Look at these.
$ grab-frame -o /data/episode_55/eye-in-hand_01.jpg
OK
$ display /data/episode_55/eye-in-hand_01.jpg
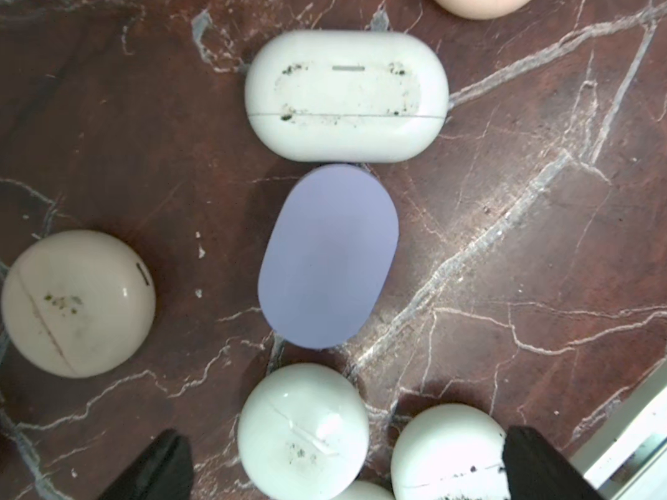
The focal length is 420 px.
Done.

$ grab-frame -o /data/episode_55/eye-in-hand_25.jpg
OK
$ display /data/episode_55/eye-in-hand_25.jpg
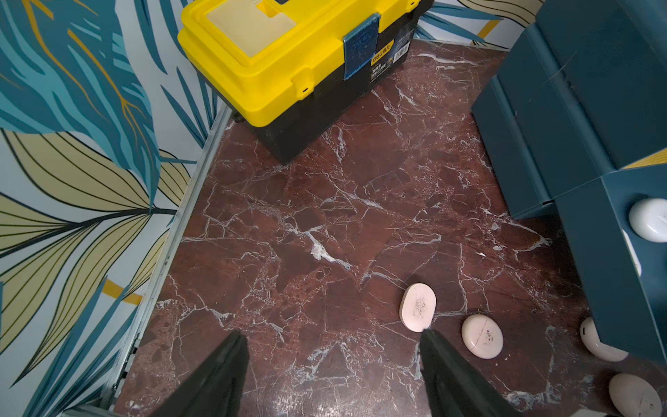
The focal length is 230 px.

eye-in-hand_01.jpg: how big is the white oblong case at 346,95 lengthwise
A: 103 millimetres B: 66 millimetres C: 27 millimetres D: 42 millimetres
B
